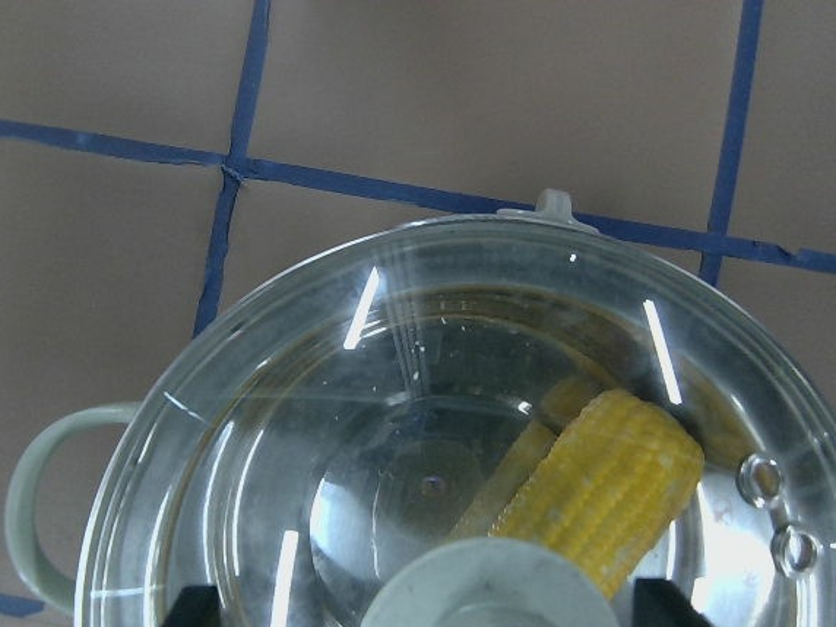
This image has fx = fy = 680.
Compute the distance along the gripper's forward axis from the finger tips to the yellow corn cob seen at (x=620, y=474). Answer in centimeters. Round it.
8
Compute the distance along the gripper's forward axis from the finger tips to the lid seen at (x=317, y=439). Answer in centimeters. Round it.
14
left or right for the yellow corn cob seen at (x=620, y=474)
right
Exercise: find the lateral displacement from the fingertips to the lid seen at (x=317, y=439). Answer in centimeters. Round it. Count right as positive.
-4
